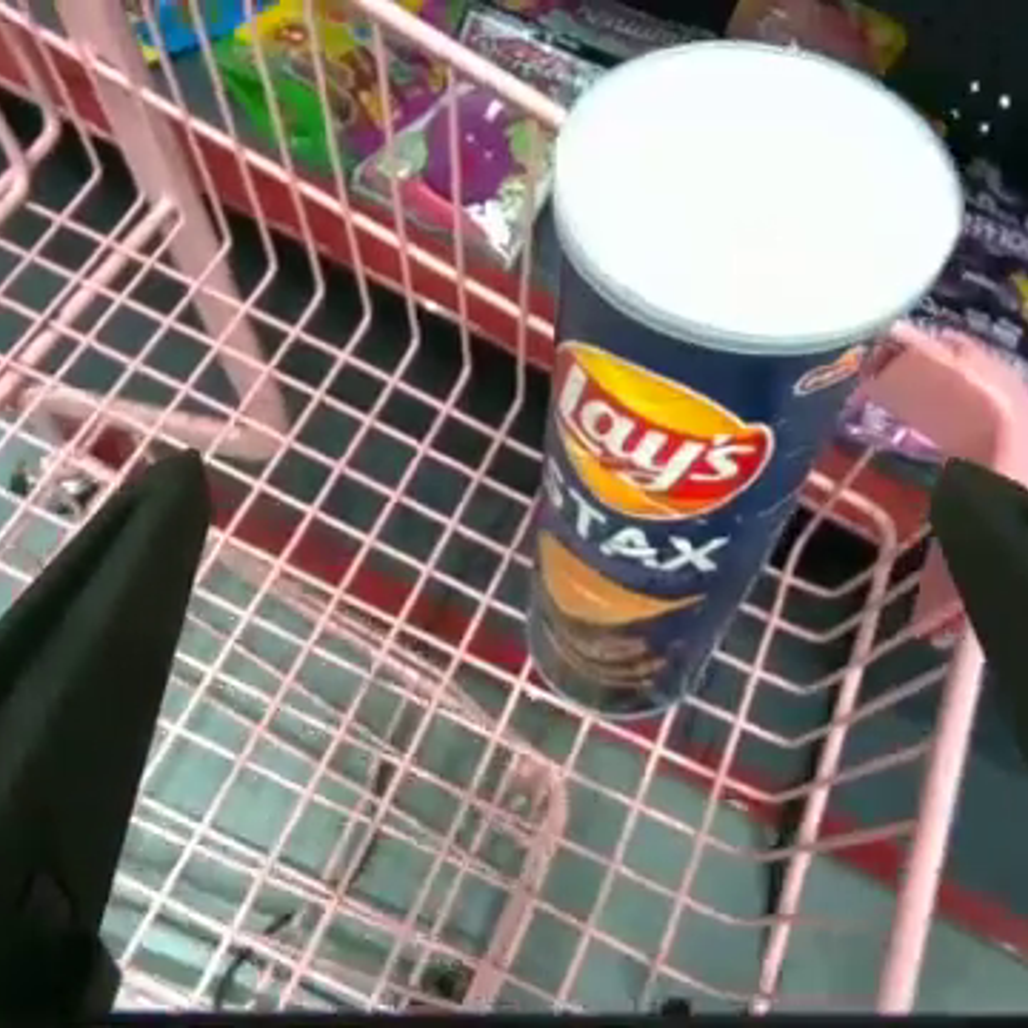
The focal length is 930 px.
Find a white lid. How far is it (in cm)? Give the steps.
Location: (758, 201)
Endpoints: (555, 197), (960, 197)
Span in pixels = 960 - 555 = 405 px
True span ~ 7.2 cm
Distance = focal length * true span / span in pixels = 930 * 7.2 / 405 = 16.5 cm
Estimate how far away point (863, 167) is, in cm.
16.5
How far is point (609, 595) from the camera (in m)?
0.248
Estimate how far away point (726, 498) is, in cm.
19.7
